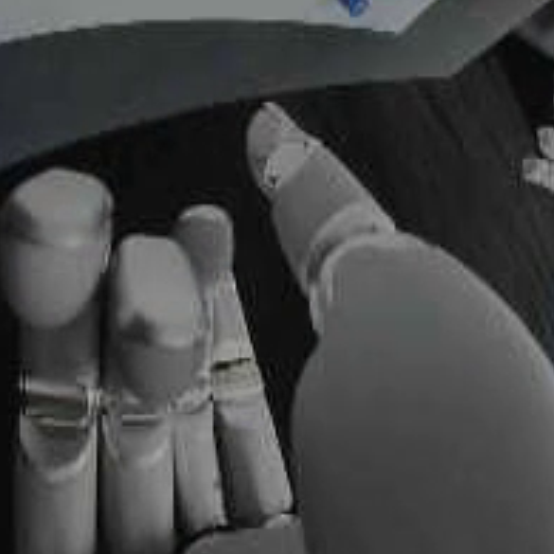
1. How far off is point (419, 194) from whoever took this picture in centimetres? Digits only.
105
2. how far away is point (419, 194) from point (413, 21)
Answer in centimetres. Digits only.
71
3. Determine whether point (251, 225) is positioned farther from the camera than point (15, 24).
Yes
